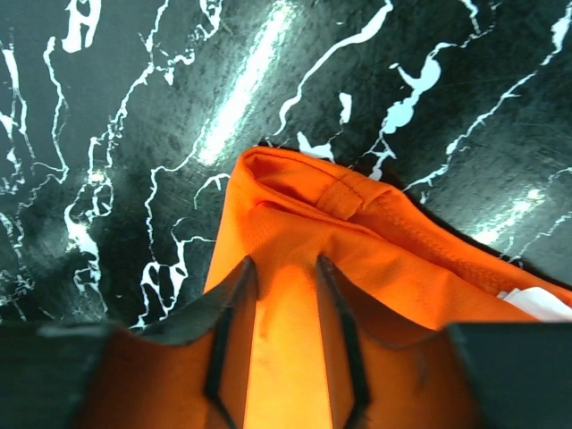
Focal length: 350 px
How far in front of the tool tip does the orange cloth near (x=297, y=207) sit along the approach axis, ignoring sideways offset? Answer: 0.6 in.
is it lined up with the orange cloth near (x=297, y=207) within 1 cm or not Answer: No
